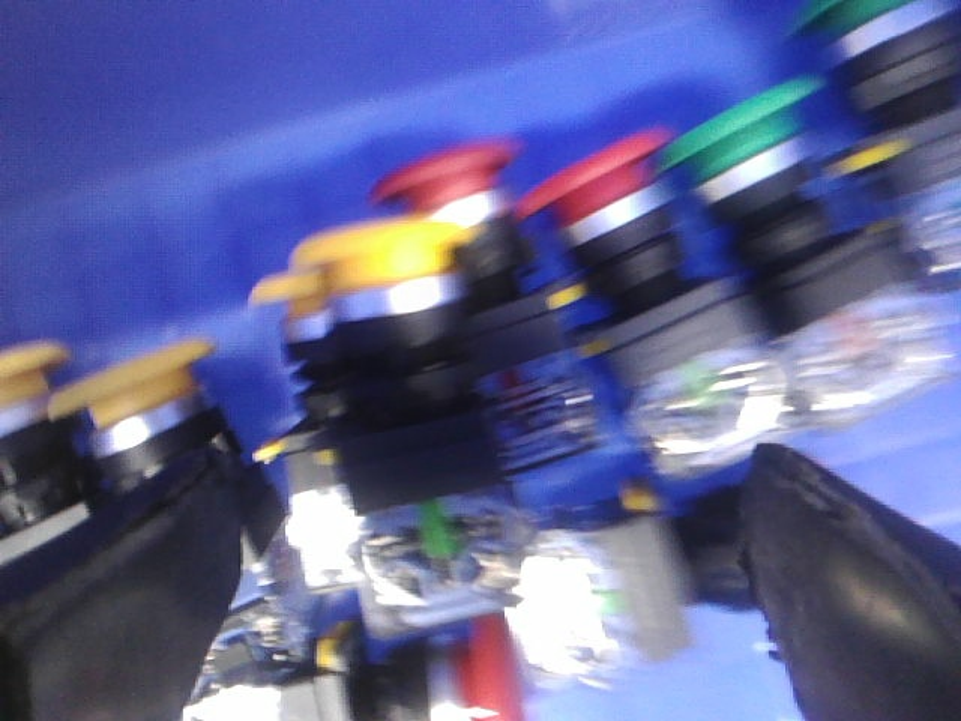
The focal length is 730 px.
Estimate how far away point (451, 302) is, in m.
0.152
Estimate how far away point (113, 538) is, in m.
0.076
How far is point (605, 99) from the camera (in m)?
0.190
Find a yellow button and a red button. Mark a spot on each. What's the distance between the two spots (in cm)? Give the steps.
Yellow button: at (155, 379), depth ≈ 15.7 cm
Red button: at (611, 173), depth ≈ 16.3 cm
Gap across the image ≈ 10.8 cm
Depth gap = 16.3 - 15.7 = 0.6 cm
Straight-line distance = √(gap across the image² + depth gap²) = √(10.8² + 0.6²) = 10.8 cm
